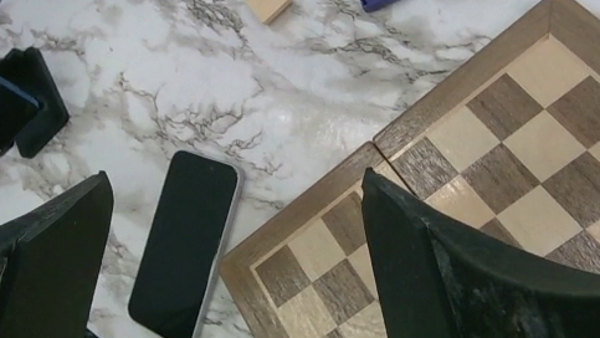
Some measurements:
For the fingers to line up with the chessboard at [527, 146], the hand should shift 16.3 cm right.
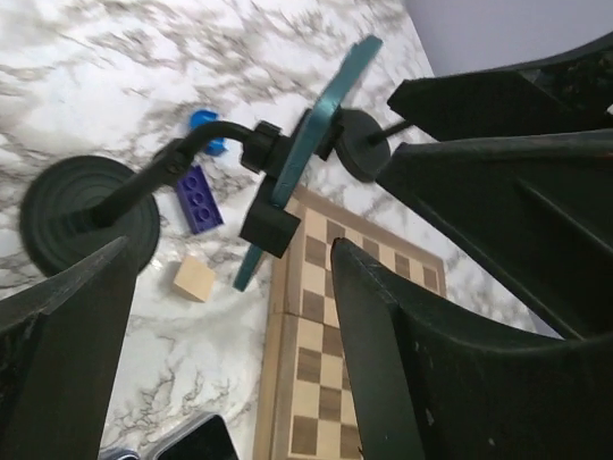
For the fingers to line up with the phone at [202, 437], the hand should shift 3.4 cm left.
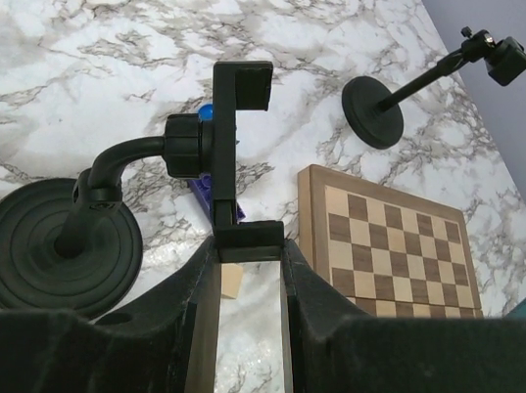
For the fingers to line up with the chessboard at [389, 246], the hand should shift 15.0 cm right.
